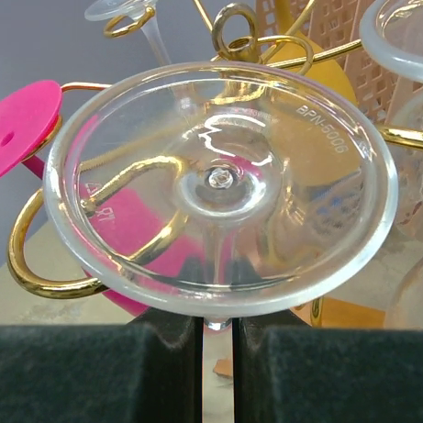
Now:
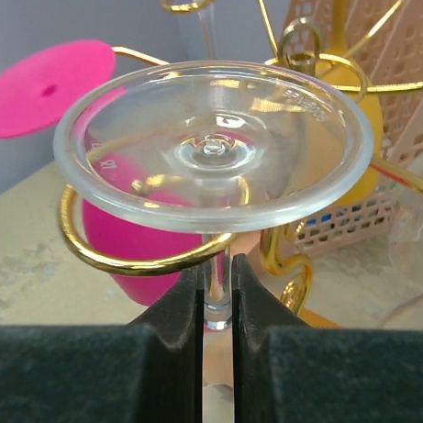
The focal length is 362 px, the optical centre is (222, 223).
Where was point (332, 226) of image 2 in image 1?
[343, 209]
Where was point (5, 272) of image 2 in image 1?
[35, 320]
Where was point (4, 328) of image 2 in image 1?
on the gripper
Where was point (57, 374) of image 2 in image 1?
on the gripper
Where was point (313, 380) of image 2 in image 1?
on the gripper
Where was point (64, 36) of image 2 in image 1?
hidden
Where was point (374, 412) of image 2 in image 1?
on the gripper
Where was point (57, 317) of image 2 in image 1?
hidden
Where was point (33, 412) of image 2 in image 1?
on the gripper
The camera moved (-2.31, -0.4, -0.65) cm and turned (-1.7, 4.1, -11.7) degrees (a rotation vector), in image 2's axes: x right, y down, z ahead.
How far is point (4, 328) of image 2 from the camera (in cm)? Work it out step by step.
In image 1: it moves with the camera, so can't triangulate
Depth by eye ≈ 3.5 cm
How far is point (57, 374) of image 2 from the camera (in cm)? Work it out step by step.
In image 1: it moves with the camera, so can't triangulate
Depth by eye ≈ 3.2 cm
